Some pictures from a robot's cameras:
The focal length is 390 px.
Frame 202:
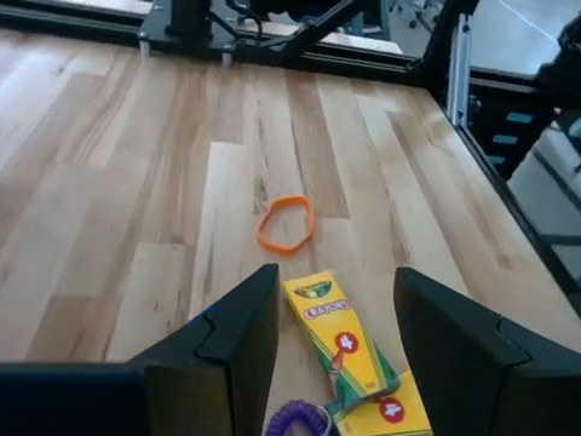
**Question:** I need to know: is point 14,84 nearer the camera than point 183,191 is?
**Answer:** No.

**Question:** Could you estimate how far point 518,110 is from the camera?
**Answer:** 65 cm.

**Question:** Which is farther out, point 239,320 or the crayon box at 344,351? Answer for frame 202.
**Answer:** The crayon box at 344,351.

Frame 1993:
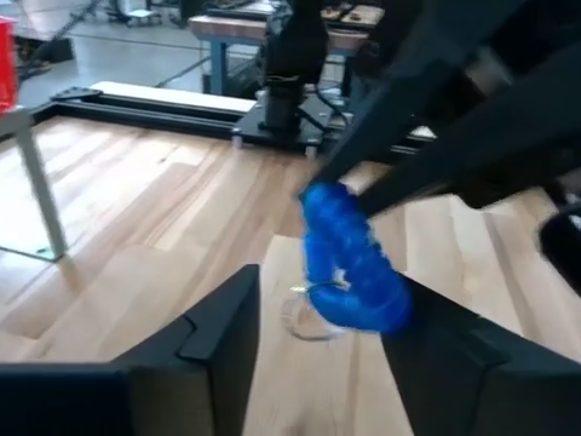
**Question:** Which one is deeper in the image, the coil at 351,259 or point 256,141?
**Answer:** Point 256,141.

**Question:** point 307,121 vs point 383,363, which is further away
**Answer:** Point 307,121.

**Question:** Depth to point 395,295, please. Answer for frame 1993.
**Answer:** 8 cm.

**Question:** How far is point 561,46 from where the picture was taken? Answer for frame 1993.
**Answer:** 11 cm.

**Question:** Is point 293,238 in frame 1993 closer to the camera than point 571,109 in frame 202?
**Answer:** Yes.

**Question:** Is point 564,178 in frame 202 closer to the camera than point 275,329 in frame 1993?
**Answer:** No.

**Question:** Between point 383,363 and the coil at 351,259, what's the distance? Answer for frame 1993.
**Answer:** 23 cm.

